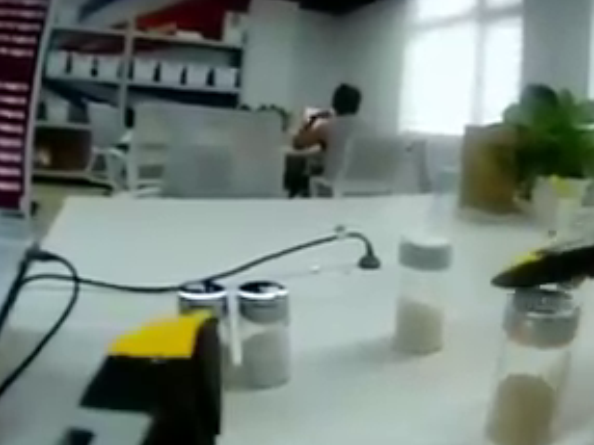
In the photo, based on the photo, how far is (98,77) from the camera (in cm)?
448.5

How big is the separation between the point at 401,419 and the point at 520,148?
94.4 centimetres

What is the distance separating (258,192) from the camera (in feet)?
5.587

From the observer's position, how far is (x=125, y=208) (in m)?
1.005

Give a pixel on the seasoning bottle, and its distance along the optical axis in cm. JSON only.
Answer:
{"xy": [530, 367], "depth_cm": 25.2}

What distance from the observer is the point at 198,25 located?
4.784 m

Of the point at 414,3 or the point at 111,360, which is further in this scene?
the point at 414,3

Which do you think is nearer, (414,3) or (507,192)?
(507,192)

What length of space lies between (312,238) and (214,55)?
4.566 meters

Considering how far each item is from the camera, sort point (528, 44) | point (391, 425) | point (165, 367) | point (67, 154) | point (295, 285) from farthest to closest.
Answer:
point (67, 154) → point (528, 44) → point (295, 285) → point (391, 425) → point (165, 367)

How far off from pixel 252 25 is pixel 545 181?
4.733 meters

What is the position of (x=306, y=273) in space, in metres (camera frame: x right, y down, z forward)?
(0.013, 0.080, 0.688)

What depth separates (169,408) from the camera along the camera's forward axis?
0.085 metres

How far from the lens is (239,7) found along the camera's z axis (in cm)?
489.4

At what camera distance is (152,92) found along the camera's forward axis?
4.724 meters

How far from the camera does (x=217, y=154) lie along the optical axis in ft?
5.498

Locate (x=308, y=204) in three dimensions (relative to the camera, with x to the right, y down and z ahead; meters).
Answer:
(0.032, -0.050, 1.232)

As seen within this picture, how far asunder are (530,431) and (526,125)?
99.4 cm
